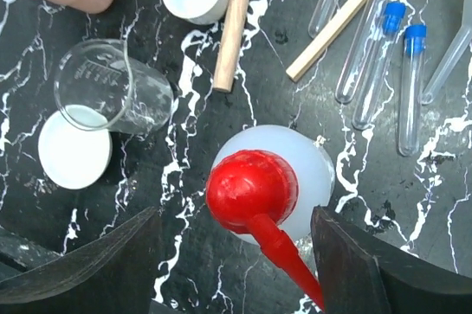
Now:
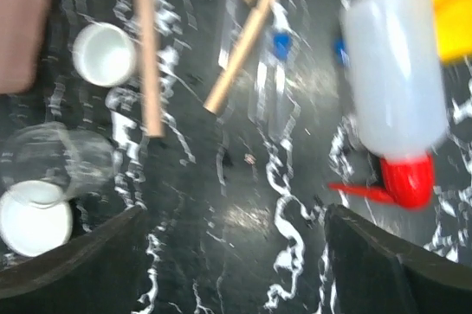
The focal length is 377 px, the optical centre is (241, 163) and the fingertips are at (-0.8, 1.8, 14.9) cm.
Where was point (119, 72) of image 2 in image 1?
[201, 6]
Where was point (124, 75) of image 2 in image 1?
[207, 12]
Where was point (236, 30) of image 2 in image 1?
out of view
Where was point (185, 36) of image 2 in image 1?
out of view
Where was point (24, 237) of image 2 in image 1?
[60, 165]
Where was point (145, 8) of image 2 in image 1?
out of view
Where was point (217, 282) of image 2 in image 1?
[247, 271]
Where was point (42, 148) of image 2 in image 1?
[104, 73]
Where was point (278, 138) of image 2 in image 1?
[361, 126]
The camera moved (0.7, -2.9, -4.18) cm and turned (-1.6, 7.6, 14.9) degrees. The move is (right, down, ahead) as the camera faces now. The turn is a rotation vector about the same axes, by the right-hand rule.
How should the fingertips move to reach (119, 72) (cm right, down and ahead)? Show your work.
Match in image 1: (201, 6)
Lens distortion: small
With the camera's turn undone = (201, 6) rotated by (1.6, -7.6, -14.9) degrees = (107, 11)
Disparity in y = 11 - 72 = -61 px
Pixels from centre = 11 - 163 = -152 px
Depth = (focal length · move down - pixels from centre · move ahead) / disparity = (377 · (-2.9) - (-152) · (-4.18)) / (-61) = (-1093.3 - 635.36) / (-61) = -1728.66 / (-61) = 28.3 cm
Right of the camera = (x - centre x) · depth / focal length = (119 - 241) · 28.3 / 377 = -9.2 cm
Down from the camera = (y - centre y) · depth / focal length = (72 - 163) · 28.3 / 377 = -6.8 cm
From the fingertips = (right, down, depth) - fingertips = (-9.2, -6.8, 28.3) - (-0.8, 1.8, 14.9) = (-8.4, -8.6, 13.4) cm
Between the fingers? no
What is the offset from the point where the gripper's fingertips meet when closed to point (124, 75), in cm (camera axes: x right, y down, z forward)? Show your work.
Match in image 1: (207, 12)
Lens distortion: small
With the camera's turn undone = (207, 12) rotated by (1.6, -7.6, -14.9) degrees = (114, 16)
Disparity in y = 16 - 75 = -59 px
Pixels from centre = 16 - 163 = -147 px
Depth = (focal length · move down - pixels from centre · move ahead) / disparity = (377 · (-2.9) - (-147) · (-4.18)) / (-59) = (-1093.3 - 614.46) / (-59) = -1707.76 / (-59) = 28.9 cm
Right of the camera = (x - centre x) · depth / focal length = (124 - 241) · 28.9 / 377 = -9.0 cm
Down from the camera = (y - centre y) · depth / focal length = (75 - 163) · 28.9 / 377 = -6.7 cm
From the fingertips = (right, down, depth) - fingertips = (-9.0, -6.7, 28.9) - (-0.8, 1.8, 14.9) = (-8.2, -8.5, 14.0) cm
Between the fingers? no
